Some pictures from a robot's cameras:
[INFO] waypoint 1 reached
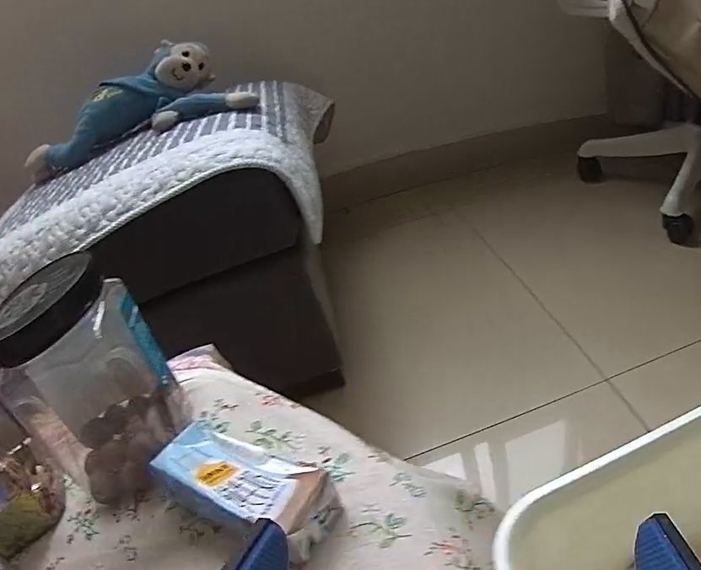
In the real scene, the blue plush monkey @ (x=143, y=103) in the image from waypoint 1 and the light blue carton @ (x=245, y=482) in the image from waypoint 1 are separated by 0.731 meters, point to point.
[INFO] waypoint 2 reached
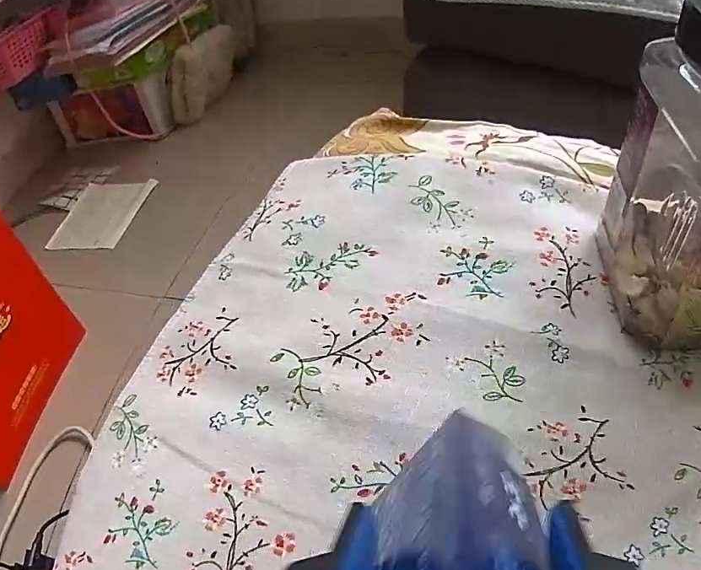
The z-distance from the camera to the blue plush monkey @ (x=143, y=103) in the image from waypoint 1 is 0.802 meters.
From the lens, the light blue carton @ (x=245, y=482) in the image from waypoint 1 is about 0.291 meters away.
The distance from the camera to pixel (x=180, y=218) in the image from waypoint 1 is 0.554 meters.
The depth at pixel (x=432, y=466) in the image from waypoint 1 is 0.602 meters.
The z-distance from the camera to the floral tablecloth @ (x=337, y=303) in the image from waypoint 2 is 0.280 meters.
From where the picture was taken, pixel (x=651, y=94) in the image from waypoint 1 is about 1.111 meters away.
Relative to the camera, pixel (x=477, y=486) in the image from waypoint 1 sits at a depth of 0.561 meters.
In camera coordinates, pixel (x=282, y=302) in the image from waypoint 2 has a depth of 0.290 meters.
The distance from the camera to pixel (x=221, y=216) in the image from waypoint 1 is 0.562 meters.
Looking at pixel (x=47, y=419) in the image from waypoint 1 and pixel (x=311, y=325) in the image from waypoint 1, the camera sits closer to pixel (x=47, y=419) in the image from waypoint 1.
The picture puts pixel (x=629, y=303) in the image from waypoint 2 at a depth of 0.234 meters.
